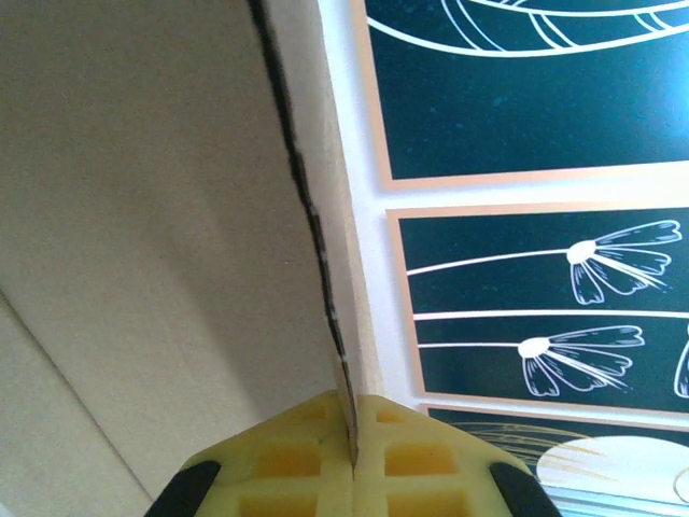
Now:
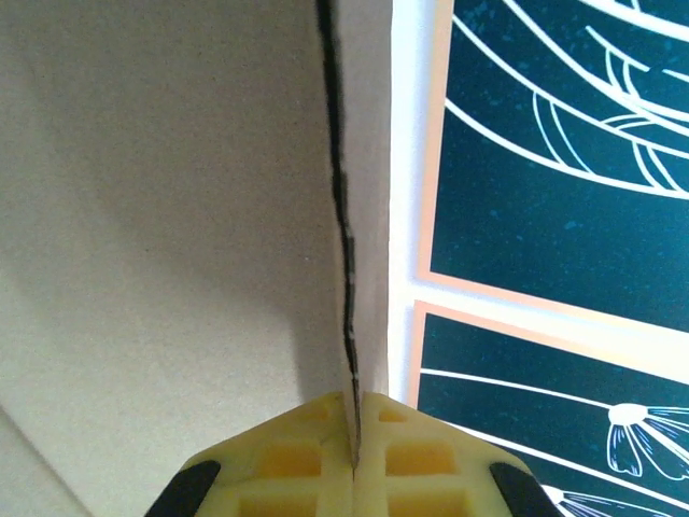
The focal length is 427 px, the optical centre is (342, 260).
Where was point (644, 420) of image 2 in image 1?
[595, 252]
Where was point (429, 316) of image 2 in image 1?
[401, 220]
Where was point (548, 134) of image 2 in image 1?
[460, 25]
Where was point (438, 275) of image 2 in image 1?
[400, 180]
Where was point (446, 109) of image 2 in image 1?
[370, 27]
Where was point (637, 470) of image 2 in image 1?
[600, 296]
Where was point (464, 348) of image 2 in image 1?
[438, 240]
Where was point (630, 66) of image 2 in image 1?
out of view
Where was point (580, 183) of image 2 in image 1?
[497, 62]
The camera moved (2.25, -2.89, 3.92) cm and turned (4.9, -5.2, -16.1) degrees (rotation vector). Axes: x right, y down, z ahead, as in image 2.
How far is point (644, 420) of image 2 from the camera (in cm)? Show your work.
Same point in image 1: (595, 252)
Lens distortion: small
Corrected for the turn = (595, 252) rotated by (-4.9, 5.2, 16.1) degrees = (639, 370)
Disparity in y = 370 - 420 = -50 px
Pixels from centre = 370 - 260 = 110 px
Depth = (focal length · move down - pixels from centre · move ahead) / disparity = (427 · (-2.89) - 110 · 3.92) / (-50) = (-1234.03 - 431.2) / (-50) = -1665.23 / (-50) = 33.3 cm
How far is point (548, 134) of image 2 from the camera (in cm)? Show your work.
Same point in image 1: (460, 25)
Lens distortion: small
Corrected for the turn = (460, 25) rotated by (-4.9, 5.2, 16.1) degrees = (553, 109)
Disparity in y = 109 - 134 = -25 px
Pixels from centre = 109 - 260 = -151 px
Depth = (focal length · move down - pixels from centre · move ahead) / disparity = (427 · (-2.89) - (-151) · 3.92) / (-25) = (-1234.03 - (-591.92)) / (-25) = -642.11 / (-25) = 25.7 cm
